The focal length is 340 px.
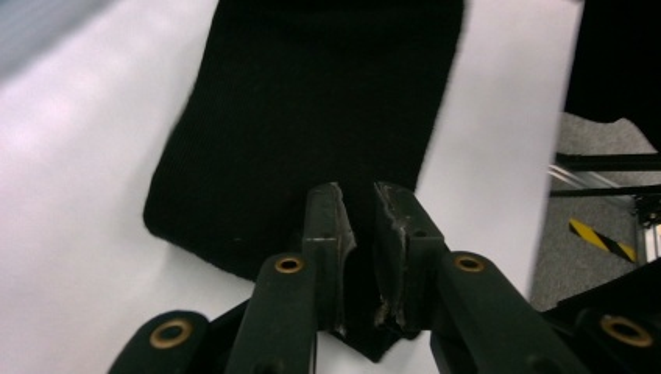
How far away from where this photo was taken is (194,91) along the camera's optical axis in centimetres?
12.7

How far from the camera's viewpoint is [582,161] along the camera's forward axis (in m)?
1.07

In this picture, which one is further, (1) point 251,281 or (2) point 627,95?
(2) point 627,95

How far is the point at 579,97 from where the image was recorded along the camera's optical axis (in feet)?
3.22

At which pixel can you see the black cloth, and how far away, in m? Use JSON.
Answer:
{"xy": [312, 117], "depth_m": 0.133}

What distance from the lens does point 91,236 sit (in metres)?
0.11

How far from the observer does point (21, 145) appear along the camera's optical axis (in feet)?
0.39

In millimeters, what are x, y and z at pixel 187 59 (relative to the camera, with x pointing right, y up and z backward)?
(-63, 56, -150)

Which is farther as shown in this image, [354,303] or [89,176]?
[89,176]

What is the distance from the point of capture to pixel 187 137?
4.40 inches

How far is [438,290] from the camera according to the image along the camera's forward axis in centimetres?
6.8

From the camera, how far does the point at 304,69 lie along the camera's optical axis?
0.15m

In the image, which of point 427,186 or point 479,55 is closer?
point 427,186

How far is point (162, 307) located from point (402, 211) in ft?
0.27

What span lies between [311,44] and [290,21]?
0.59 inches

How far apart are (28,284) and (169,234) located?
4.1 centimetres

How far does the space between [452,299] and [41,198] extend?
130 mm

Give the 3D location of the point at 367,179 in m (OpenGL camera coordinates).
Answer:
(0.013, 0.003, -0.122)
